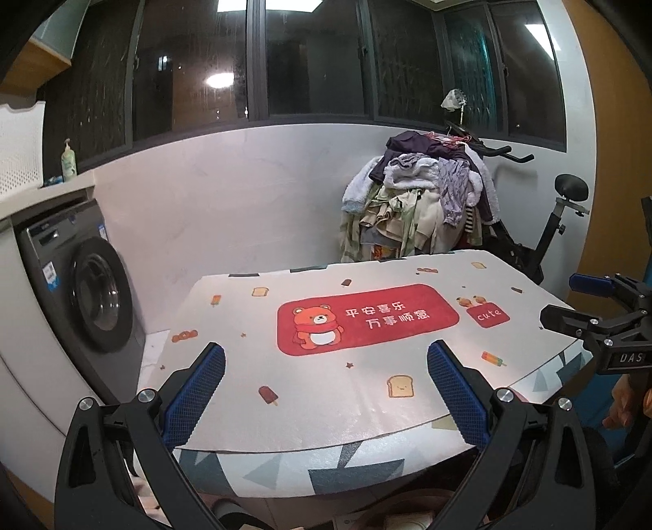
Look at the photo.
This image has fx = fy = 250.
Question: The spot at pixel x=423, y=224: how much farther than the spot at pixel x=250, y=312, in centimetres?
Answer: 40.2cm.

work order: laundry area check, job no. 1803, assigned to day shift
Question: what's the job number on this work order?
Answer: 1803

Question: How far off is the spot at pixel x=440, y=453 from whoever took this picture, in centimetres?
Answer: 23.9cm.

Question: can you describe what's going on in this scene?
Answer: it's a small room with a row of dark windows, seen from between black gripper arms with blue ridged pads. a table with a cartoon-printed cover sits in the middle, with a front-loading washer off to the left. behind the table there's a big heap of clothes piled up on what looks like an exercise bike.

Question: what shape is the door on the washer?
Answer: round

Question: How far does the printed mat @ x=326, y=404 sit from the spot at pixel x=423, y=224, in centimetres?
Answer: 82.4cm.

Question: How far is it from the spot at pixel x=440, y=453 over to the spot at pixel x=377, y=187, in centimetres?
Answer: 112.3cm.

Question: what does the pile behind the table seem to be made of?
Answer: fabric, mostly clothes

